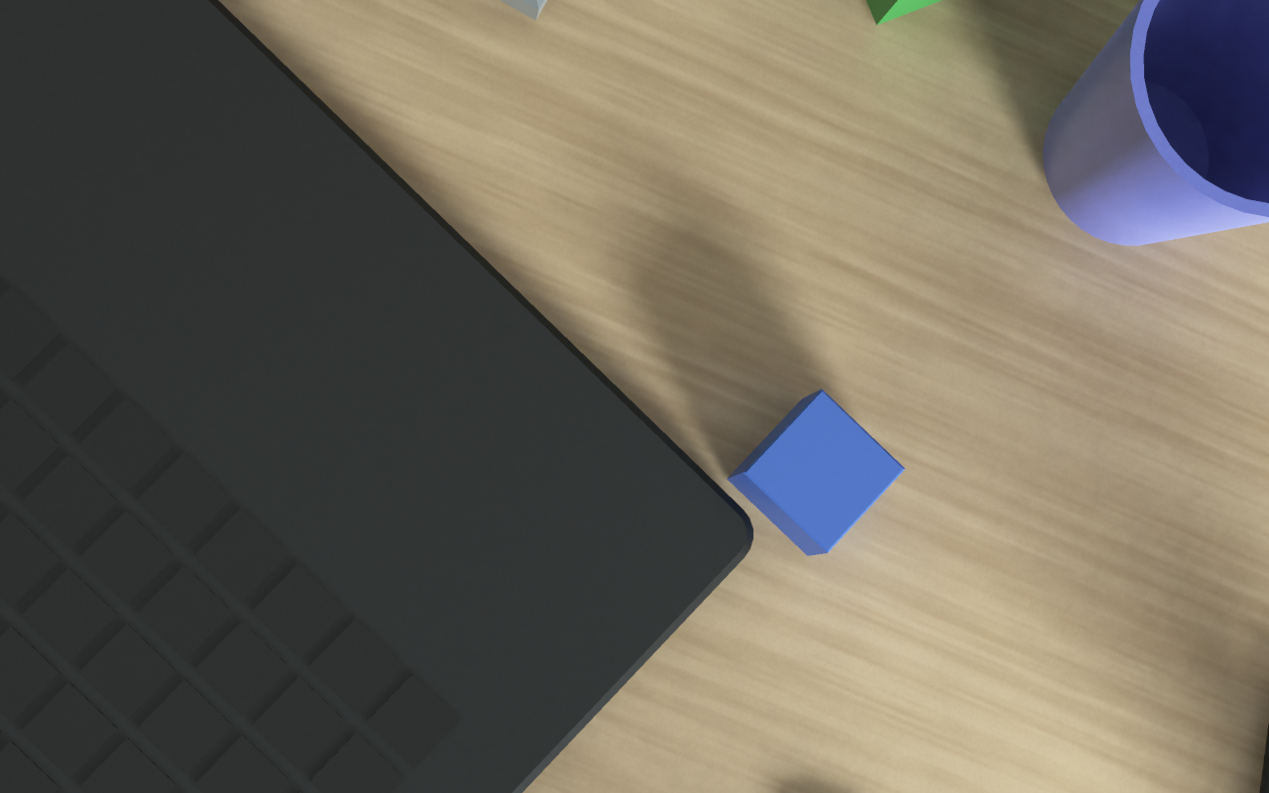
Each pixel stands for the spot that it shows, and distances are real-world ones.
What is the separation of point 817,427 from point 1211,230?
0.338ft

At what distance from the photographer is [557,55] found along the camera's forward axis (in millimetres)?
612

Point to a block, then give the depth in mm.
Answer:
(816, 474), 581 mm

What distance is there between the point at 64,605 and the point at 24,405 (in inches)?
1.91

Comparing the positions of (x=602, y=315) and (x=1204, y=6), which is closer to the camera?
(x=1204, y=6)

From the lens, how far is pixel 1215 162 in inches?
24.40

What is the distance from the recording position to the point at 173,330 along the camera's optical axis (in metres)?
0.58

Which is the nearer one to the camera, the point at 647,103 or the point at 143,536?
the point at 143,536

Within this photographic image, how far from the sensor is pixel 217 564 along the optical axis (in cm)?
57.7

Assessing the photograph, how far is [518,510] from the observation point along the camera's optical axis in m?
0.59

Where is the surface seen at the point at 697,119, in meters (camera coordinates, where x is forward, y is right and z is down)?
(0.615, 0.016, -0.070)

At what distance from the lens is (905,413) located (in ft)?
2.01

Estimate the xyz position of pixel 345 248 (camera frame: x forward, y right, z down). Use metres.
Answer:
(0.588, -0.070, -0.036)

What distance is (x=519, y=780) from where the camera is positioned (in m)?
0.58

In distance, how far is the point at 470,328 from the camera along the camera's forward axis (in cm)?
59.0

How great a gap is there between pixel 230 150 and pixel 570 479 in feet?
0.38

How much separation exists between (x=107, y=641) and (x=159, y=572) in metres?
0.02
